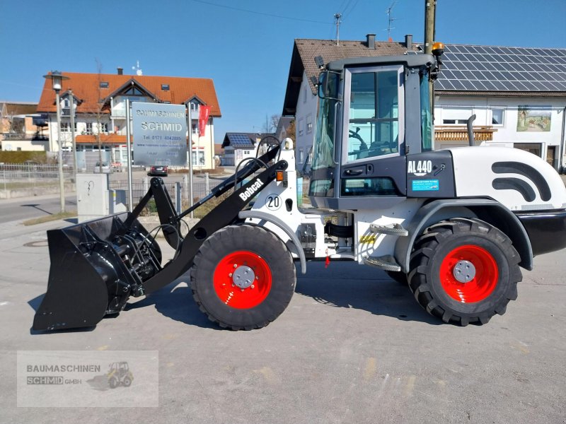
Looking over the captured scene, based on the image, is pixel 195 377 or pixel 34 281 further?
pixel 34 281

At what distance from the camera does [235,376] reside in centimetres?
361

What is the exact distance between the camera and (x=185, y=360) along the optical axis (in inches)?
153

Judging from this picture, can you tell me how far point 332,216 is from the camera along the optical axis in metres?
5.14

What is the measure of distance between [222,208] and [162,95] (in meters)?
47.2

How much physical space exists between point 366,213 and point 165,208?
242 cm

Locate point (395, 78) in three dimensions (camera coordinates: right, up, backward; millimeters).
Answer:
(1172, 1401, -4672)

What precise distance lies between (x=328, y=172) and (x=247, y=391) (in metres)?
2.50

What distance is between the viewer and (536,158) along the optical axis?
476 centimetres

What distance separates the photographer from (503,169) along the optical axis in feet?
15.5

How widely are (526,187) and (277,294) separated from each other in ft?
9.47

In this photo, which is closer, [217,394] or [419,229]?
[217,394]

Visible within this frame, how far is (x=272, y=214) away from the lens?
4.94m

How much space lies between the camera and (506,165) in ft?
15.5

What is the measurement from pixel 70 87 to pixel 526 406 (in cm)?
5284

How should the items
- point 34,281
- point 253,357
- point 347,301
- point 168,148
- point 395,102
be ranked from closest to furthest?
point 253,357 → point 395,102 → point 347,301 → point 34,281 → point 168,148

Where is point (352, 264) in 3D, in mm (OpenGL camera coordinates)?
(1186, -897, -7609)

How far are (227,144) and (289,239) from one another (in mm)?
75301

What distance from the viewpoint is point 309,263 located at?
7703 millimetres

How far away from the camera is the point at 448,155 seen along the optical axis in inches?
183

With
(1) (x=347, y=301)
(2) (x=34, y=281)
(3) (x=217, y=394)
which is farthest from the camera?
(2) (x=34, y=281)

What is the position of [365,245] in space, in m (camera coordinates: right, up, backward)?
(0.90, -0.37, -4.87)
